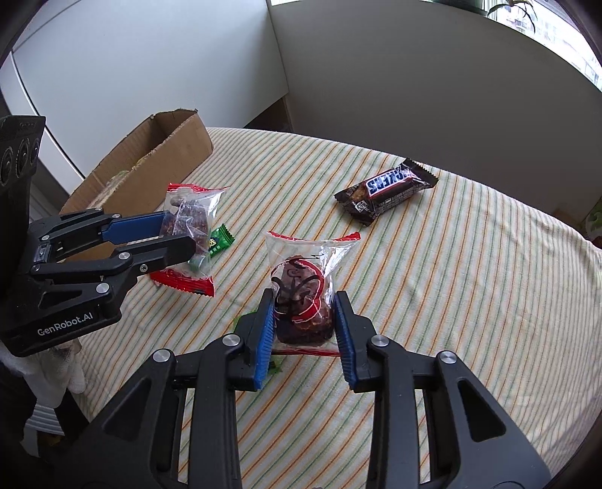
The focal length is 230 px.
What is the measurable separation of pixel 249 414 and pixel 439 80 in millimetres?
675

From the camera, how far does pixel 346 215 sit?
188mm

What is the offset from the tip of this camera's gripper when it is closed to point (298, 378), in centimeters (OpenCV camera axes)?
(-0.4, 5.3, -0.2)

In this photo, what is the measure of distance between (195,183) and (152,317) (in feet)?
0.533

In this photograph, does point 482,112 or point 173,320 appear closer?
point 173,320

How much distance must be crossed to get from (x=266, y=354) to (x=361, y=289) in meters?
0.091

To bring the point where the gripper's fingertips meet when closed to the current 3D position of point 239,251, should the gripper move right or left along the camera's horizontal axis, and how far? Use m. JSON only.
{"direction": "left", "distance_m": 0.054}

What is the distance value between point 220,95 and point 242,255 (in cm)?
47.8

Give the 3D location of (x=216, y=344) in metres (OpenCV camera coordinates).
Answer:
(-0.031, 0.039, 0.073)

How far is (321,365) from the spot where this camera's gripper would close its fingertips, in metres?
0.046

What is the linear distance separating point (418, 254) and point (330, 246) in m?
0.082

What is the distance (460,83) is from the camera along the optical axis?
0.362m

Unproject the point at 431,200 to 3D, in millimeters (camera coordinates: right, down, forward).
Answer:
(114, -32, 180)

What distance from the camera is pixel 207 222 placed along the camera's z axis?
0.152m

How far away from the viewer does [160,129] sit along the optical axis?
0.323 meters

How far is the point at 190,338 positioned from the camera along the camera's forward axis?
151 millimetres

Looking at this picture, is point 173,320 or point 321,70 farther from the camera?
point 321,70

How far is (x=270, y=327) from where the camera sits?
0.318ft

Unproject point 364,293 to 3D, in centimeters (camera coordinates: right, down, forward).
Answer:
(4.2, 3.8, 15.1)

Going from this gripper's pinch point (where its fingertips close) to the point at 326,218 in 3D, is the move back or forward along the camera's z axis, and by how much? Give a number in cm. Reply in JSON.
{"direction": "forward", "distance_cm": 6.1}

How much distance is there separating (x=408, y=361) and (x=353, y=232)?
0.124 m

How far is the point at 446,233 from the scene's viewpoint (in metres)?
0.161

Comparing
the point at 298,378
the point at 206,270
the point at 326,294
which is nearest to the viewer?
the point at 326,294

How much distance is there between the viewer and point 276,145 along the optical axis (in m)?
0.258

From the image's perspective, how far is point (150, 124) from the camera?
0.997 feet

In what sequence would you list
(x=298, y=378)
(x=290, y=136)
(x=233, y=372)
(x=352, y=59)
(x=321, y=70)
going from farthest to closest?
(x=321, y=70), (x=352, y=59), (x=290, y=136), (x=298, y=378), (x=233, y=372)
